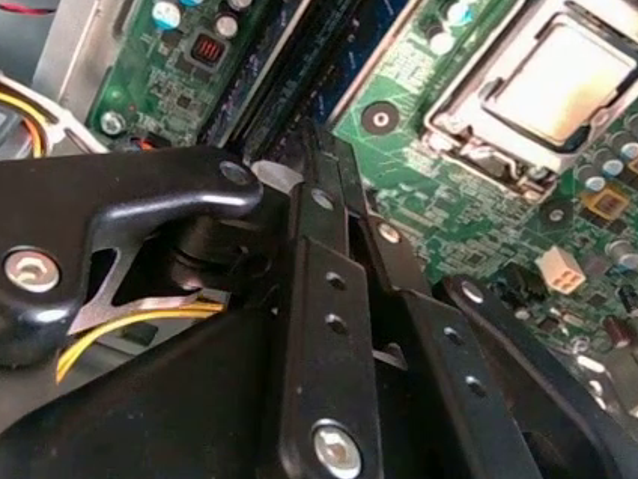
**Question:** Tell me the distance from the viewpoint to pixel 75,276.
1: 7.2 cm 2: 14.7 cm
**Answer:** 1

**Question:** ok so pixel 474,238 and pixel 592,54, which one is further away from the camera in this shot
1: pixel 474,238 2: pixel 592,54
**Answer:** 1

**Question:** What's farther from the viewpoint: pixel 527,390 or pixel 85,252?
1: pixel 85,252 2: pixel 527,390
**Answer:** 2

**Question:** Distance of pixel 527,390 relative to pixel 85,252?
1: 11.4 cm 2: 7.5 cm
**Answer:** 2

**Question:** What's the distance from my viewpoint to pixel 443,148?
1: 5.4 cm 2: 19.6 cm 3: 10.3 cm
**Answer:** 2

